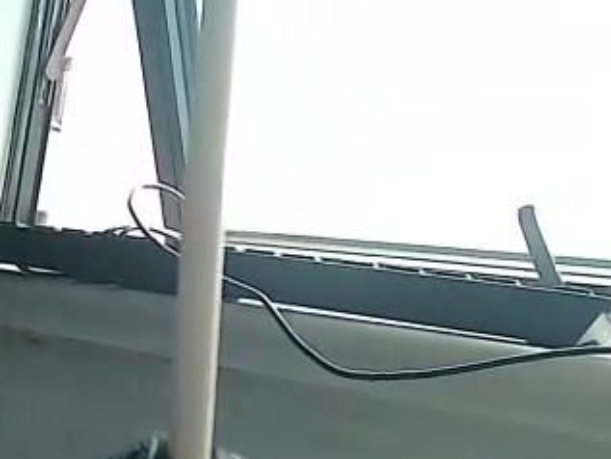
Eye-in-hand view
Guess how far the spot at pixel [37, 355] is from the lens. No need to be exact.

approx. 50cm

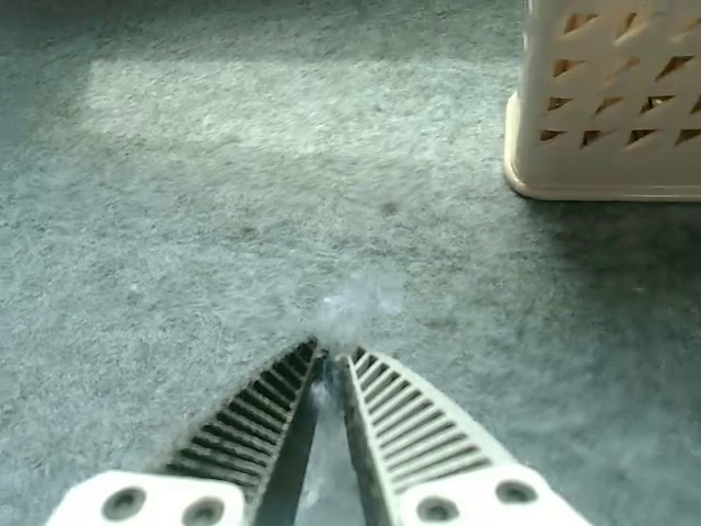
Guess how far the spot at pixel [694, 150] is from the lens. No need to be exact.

approx. 18cm

